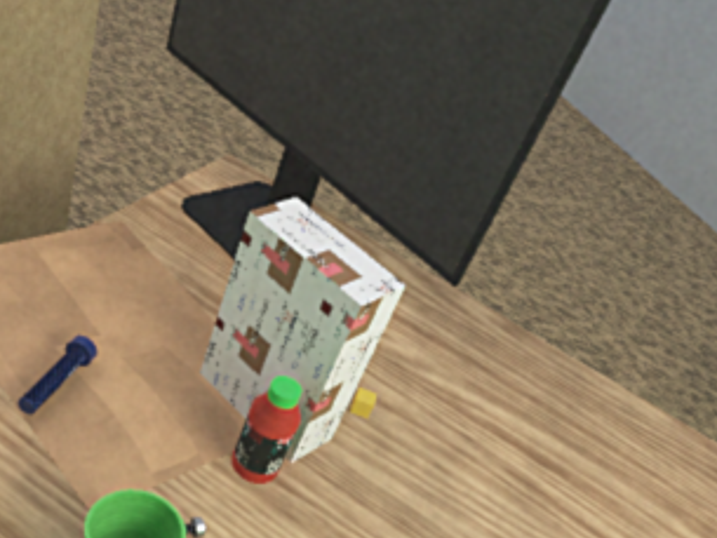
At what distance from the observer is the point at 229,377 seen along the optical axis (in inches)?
35.19

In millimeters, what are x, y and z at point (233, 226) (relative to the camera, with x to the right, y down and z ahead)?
(-171, -57, 1158)

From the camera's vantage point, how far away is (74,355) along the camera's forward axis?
84.9 centimetres

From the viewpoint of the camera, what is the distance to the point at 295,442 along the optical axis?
2.799 ft

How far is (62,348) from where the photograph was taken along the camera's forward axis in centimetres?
88.4

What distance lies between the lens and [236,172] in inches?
50.88

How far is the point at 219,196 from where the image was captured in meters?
1.207

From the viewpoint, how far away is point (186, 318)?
99.1 centimetres

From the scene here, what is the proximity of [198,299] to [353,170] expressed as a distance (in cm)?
24.5

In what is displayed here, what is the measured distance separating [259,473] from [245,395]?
0.096m

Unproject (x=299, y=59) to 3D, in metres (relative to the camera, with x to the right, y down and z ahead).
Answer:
(-0.074, -0.254, 1.066)

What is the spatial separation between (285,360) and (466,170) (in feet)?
0.962

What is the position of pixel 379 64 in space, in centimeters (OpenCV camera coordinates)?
(2.1, -22.8, 98.9)

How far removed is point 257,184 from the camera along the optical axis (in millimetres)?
1266

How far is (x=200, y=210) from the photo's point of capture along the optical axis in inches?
45.78
